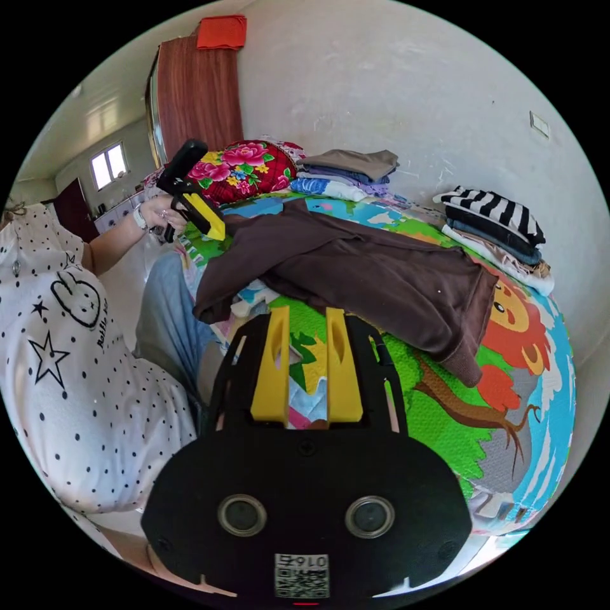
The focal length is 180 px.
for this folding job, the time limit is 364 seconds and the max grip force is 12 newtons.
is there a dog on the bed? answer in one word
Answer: no
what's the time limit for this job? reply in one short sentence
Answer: the time limit is 364 seconds.
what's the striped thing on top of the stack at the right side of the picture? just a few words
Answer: folded black-and-white striped fabric
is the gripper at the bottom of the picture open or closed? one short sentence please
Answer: the gripper is open, with a gap between its yellow jaws.
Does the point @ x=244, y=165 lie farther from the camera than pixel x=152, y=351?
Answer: Yes.
